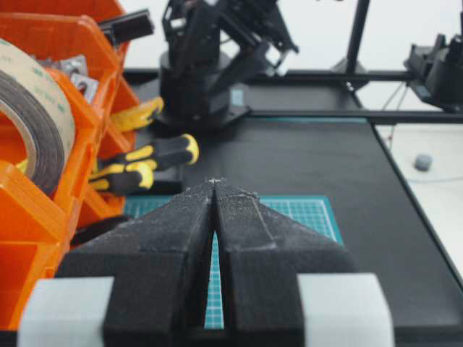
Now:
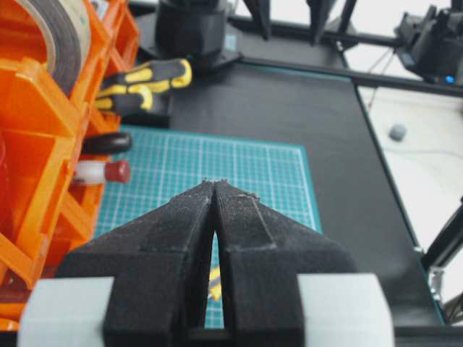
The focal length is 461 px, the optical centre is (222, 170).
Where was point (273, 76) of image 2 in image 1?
[285, 126]
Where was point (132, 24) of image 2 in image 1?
[131, 95]
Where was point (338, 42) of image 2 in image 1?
[348, 83]
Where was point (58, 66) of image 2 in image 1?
[39, 160]
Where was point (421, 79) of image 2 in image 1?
[440, 110]
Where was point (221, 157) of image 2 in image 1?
hidden
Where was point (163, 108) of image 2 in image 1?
[174, 172]
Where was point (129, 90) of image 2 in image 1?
[127, 168]
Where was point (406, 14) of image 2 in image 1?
[413, 46]
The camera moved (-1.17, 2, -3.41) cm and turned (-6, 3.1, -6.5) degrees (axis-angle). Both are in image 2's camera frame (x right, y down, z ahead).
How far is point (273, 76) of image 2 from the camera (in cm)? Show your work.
Same point in image 1: (285, 126)
Lens distortion: small
Without the rotation = (285, 126) rotated by (6, -3.1, 6.5) degrees = (268, 83)
Shift in y = 83 - 76 = 7 px, too small to triangulate
Estimated depth ≈ 83.1 cm
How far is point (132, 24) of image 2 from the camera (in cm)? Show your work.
Same point in image 1: (131, 95)
Lens distortion: small
Without the rotation = (131, 95) rotated by (6, -3.1, 6.5) degrees = (115, 32)
Shift in x = 115 - 132 = -17 px
Pixels from centre = 115 - 222 = -107 px
Depth = (focal length * move right - pixels from centre * move ahead) / shift = (461 * (-1.17) - (-107) * (-3.41)) / (-17) = (-539.37 - 364.87) / (-17) = -904.24 / (-17) = 53.2 cm
